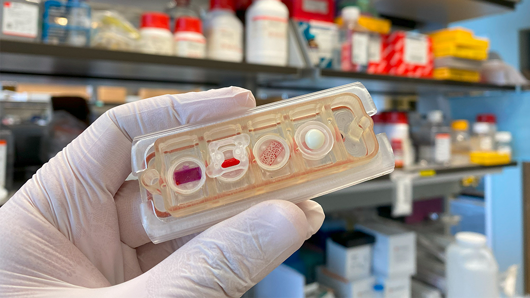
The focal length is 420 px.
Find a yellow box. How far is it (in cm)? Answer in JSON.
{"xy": [459, 38], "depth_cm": 112.7}
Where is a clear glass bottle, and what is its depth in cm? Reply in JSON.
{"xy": [434, 140], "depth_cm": 115.2}
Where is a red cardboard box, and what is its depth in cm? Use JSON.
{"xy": [409, 54], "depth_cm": 106.7}
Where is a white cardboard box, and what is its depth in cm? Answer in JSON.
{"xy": [392, 249], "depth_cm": 108.3}
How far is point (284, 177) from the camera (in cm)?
50.1
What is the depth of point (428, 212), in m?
1.45
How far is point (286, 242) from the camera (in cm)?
48.2
